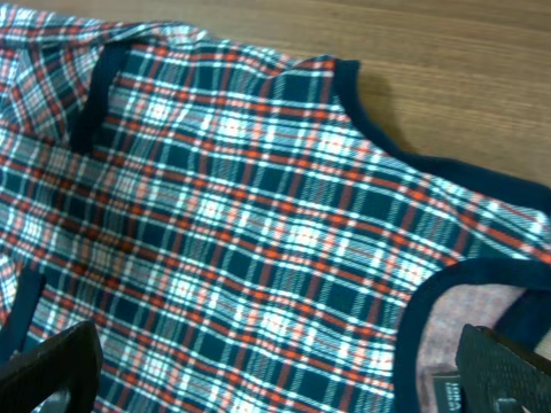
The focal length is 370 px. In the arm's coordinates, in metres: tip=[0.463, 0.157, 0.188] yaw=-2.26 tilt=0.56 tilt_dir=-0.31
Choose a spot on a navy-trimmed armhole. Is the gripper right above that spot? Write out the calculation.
Navy-trimmed armhole: at (529, 317)
Where the gripper would land: (346, 273)
Gap right in the image ≈ 0.121 m
Gap up in the image ≈ -0.024 m
Image right, in the arm's axes = (cos(yaw), sin(yaw)) = (cos(-2.26), sin(-2.26)) = (-0.636, -0.772)
Image up, in the arm's axes = (-sin(yaw), cos(yaw)) = (0.772, -0.636)
Move = gap right × image right + gap up × image up = 0.121 × (-0.636, -0.772) + (-0.024) × (0.772, -0.636) = (-0.095, -0.078) m
Target = tip + move = (0.463, 0.157) + (-0.095, -0.078) = (0.368, 0.079) m
Distance to move = √((-0.095)² + (-0.078)²) = 0.123 m
Lined up (within 0.02 m)? 0.123 ≥ 0.02, so no
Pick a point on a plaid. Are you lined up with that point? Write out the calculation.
Plaid: at (239, 235)
Where the gripper would land: (346, 273)
Gap right in the image ≈ -0.088 m
Gap up in the image ≈ 0.028 m
Image right, in the arm's axes = (cos(yaw), sin(yaw)) = (cos(-2.26), sin(-2.26)) = (-0.636, -0.772)
Image up, in the arm's axes = (-sin(yaw), cos(yaw)) = (0.772, -0.636)
Move = gap right × image right + gap up × image up = -0.088 × (-0.636, -0.772) + 0.028 × (0.772, -0.636) = (0.078, 0.050) m
Target = tip + move = (0.463, 0.157) + (0.078, 0.050) = (0.541, 0.207) m
Distance to move = √(0.078² + 0.050²) = 0.093 m
Lined up (within 0.02 m)? 0.093 ≥ 0.02, so no
